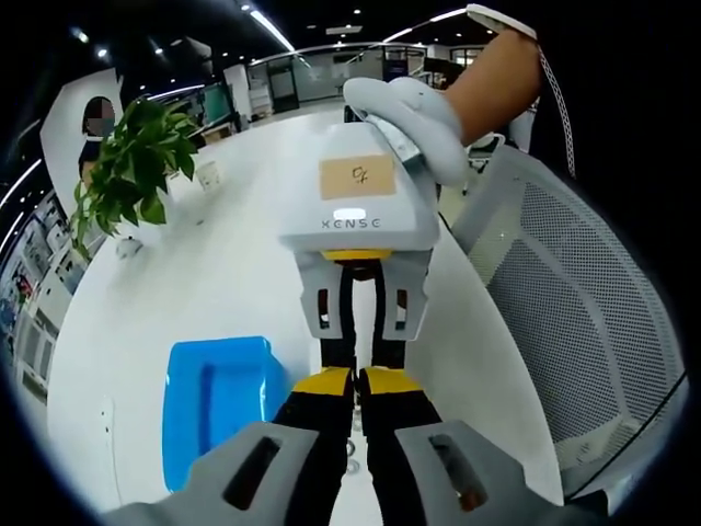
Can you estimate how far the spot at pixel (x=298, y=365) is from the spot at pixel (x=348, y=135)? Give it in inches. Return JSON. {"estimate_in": 8.5}
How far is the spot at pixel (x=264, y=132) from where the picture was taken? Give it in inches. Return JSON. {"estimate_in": 42.7}
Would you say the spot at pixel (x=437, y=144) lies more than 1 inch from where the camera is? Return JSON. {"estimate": true}
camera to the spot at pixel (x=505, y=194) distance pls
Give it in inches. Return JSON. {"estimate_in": 10.2}
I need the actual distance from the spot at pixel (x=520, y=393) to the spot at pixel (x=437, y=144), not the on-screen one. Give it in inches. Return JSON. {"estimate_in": 9.6}
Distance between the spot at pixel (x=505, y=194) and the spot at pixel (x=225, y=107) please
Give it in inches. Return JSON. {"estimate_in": 68.1}
